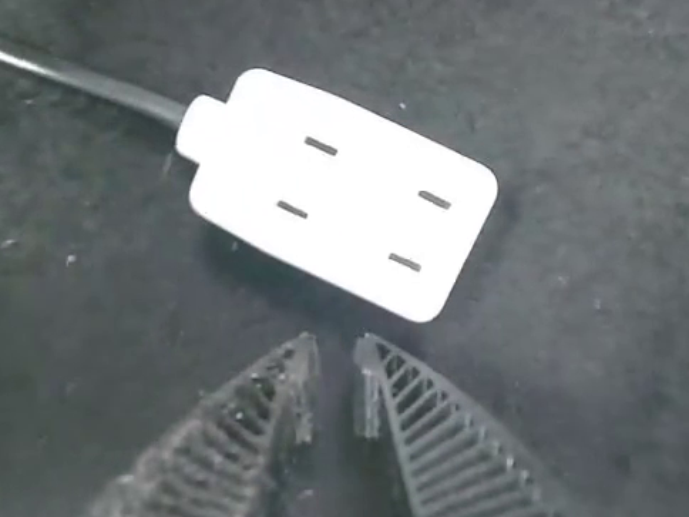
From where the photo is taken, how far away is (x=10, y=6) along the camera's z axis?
130mm

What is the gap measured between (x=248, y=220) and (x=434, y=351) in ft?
0.153

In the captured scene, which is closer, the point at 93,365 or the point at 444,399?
the point at 444,399

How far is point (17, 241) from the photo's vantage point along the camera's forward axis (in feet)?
0.438

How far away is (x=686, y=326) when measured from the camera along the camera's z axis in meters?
0.130

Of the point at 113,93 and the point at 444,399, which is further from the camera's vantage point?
the point at 113,93

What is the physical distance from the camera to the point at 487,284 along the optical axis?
0.131 m

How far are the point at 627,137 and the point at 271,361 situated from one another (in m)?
0.083

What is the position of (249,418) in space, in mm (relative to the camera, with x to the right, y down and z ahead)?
(-15, 26, 104)

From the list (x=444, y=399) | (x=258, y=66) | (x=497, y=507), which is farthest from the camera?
(x=258, y=66)

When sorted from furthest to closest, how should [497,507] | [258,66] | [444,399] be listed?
[258,66]
[444,399]
[497,507]

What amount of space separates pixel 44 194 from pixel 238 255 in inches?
1.56

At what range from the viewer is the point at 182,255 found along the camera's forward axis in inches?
5.22

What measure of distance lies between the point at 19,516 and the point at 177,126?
0.288 feet

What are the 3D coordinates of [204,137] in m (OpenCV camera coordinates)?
(-0.025, -0.022, 0.120)

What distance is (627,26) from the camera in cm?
12.6

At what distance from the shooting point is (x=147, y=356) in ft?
0.441

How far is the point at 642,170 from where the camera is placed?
0.419ft

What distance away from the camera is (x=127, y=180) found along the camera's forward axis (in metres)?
0.132

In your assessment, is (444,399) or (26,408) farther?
(26,408)

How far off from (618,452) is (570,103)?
2.87 inches

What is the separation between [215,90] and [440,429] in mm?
78

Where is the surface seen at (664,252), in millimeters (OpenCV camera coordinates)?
(65, -1, 129)
